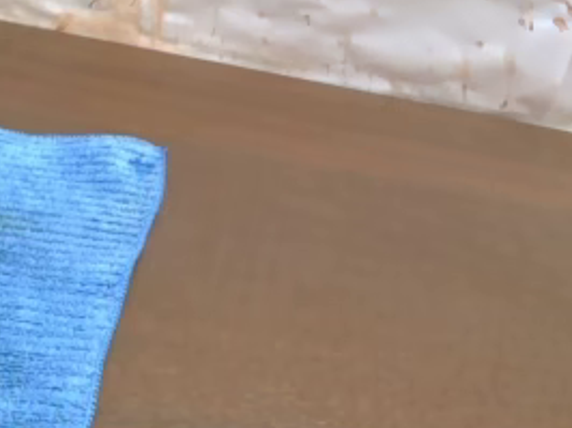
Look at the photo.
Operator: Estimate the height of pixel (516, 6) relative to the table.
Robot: ~9.9 cm.
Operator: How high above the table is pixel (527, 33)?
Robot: ~7.8 cm.
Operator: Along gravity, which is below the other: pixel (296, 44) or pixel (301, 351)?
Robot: Pixel (301, 351).
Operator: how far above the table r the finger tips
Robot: ~17.0 cm.
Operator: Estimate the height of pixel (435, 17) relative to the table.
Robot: ~7.5 cm.
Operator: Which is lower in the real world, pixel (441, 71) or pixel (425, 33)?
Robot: Pixel (441, 71).
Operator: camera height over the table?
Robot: ~24.8 cm.
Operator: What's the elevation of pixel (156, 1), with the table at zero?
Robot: ~3.8 cm.
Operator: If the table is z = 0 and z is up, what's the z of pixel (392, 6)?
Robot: ~7.6 cm.
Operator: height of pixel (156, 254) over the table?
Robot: ~0.0 cm.
